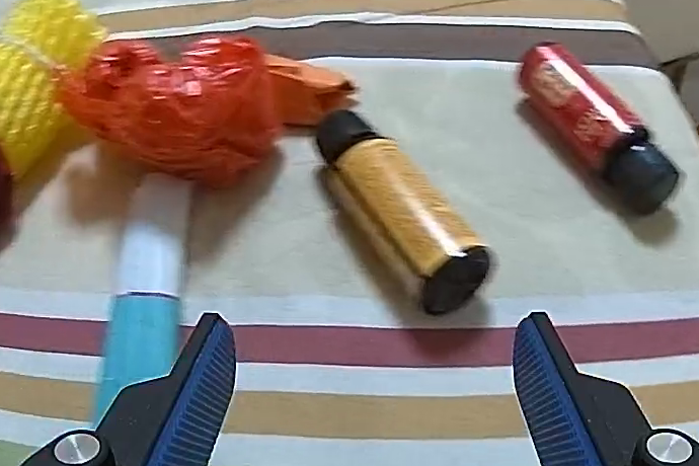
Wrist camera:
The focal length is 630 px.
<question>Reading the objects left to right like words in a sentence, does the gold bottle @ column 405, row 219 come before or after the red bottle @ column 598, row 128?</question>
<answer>before</answer>
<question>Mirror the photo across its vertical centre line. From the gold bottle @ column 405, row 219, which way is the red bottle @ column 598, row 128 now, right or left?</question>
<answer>left</answer>
